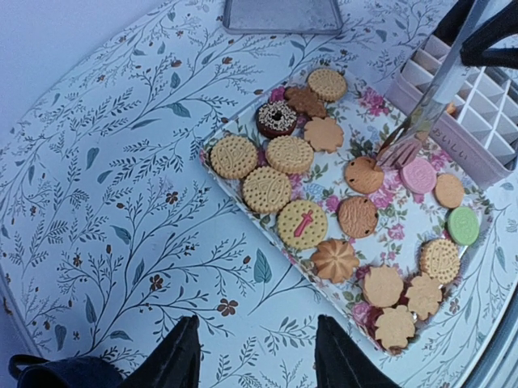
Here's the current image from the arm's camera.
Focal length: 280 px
Prompt: In standard image coordinates, where y grows downward, which of the brown cookie at (358, 212) or the dark mug at (76, 372) has the larger y value?
A) the dark mug
B) the brown cookie
Response: A

Prompt: Would moving the gripper rightward in the image take it from the brown cookie at (358, 212) toward the dark mug at (76, 372)?
A) no
B) yes
Response: A

Prompt: Which side of the brown cookie at (358, 212), right or left from the camera's view, is nearer to the dark mug at (76, 372) for a hand to reach in?
A) right
B) left
Response: B

Prompt: For the shortest reach from an image edge to the floral tray at (413, 218), should the arm enter from the right or left edge?
A) left
B) right
Response: B

